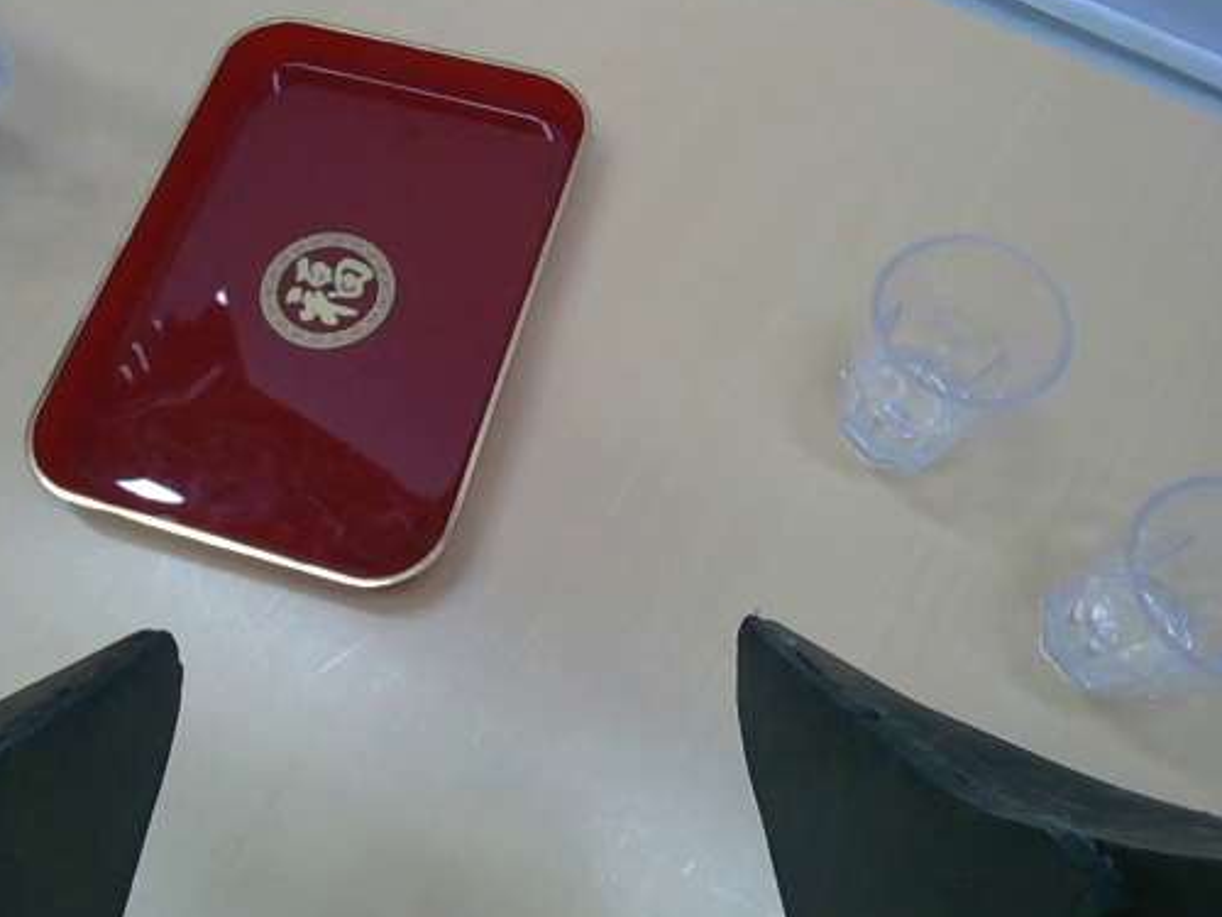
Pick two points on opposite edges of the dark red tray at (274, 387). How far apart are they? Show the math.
True size ≈ 16.5 cm
Opposite edges: (133, 228), (507, 356)
Apparent size = √((507 - 133)² + (356 - 228)²) = 395 px
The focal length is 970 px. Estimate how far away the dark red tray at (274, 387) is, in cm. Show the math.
Depth = focal length × true size / apparent size = 970 × 16.5 / 395 = 40.5 cm
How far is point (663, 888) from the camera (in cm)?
31.4
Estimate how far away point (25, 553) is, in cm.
36.1
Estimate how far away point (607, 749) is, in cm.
33.1
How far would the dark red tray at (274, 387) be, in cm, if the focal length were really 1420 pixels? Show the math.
Depth = focal length × true size / apparent size = 1420 × 16.5 / 395 = 59.3 cm
